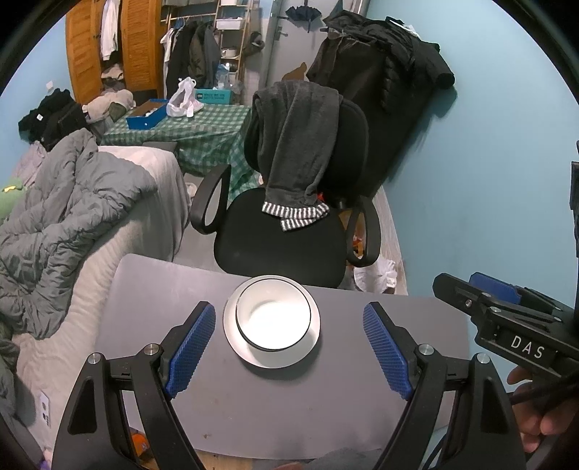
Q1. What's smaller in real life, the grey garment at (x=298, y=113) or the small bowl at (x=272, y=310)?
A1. the small bowl

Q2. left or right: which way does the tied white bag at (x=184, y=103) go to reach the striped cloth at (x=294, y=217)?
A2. right

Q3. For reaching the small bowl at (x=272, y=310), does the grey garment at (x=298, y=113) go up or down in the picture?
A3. down

